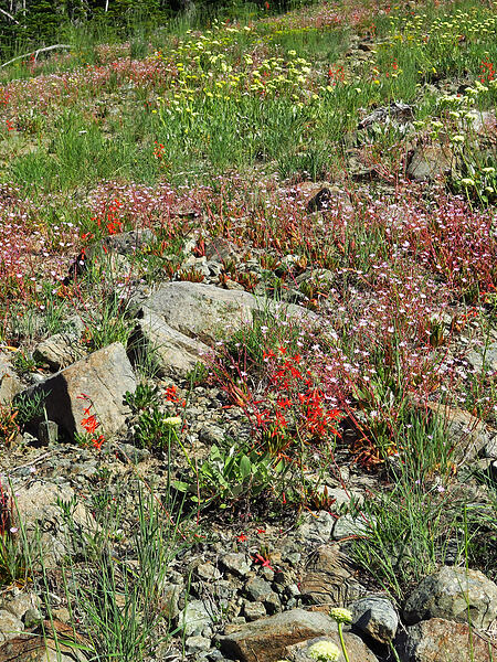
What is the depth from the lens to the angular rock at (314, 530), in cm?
327.9
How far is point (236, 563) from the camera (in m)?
3.096
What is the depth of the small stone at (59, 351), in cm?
473.4
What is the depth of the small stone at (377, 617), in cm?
265.0
